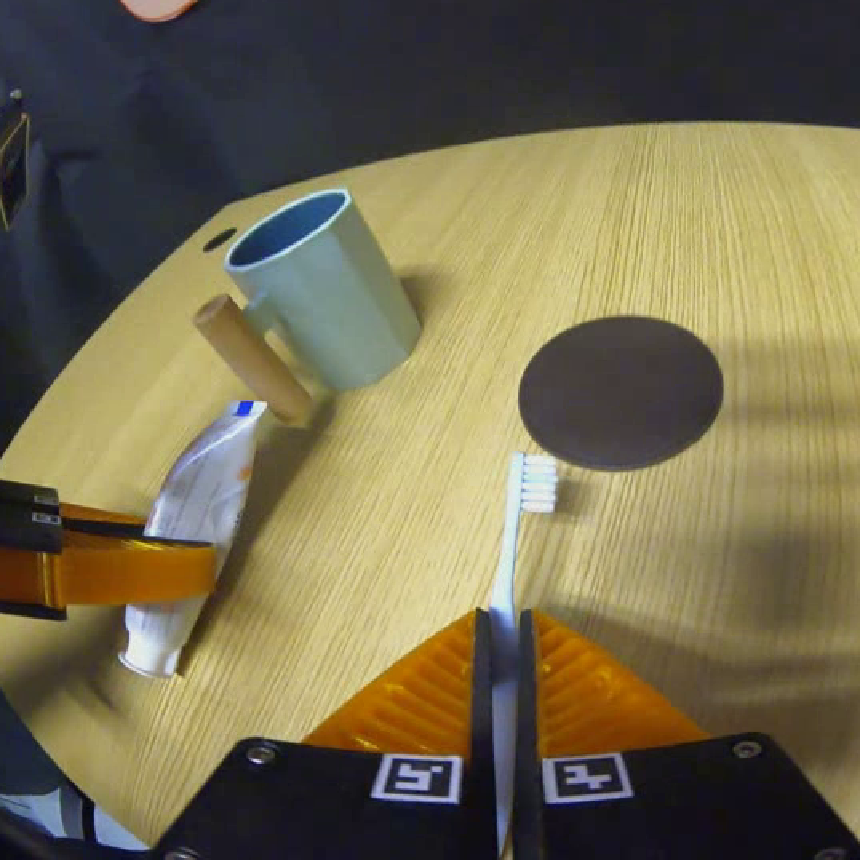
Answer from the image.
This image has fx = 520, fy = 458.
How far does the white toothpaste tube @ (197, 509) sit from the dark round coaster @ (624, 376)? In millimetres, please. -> 196
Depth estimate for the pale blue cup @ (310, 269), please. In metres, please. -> 0.212
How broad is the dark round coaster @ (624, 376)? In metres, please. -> 0.090
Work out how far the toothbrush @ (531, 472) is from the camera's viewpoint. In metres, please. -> 0.178
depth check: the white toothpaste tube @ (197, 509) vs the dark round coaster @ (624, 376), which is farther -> dark round coaster
